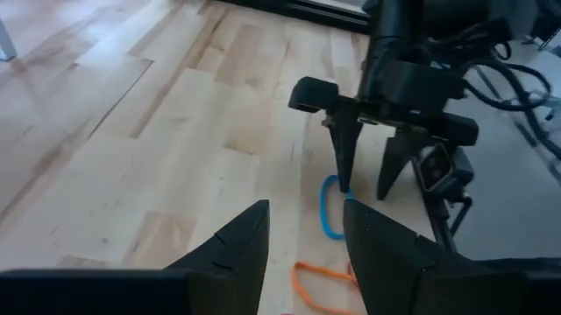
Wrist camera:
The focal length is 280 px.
What's the camera's distance to the spot at (60,62)?
about 36.1 centimeters
Let me check the distance from the spot at (316,73) to the spot at (365,283).
about 42.0 centimeters
Compute the depth of the spot at (365,283) in camera coordinates.
about 8.6 centimeters
Is the separation between the spot at (130,215) and the camera under 10 centimeters? True or false?
false
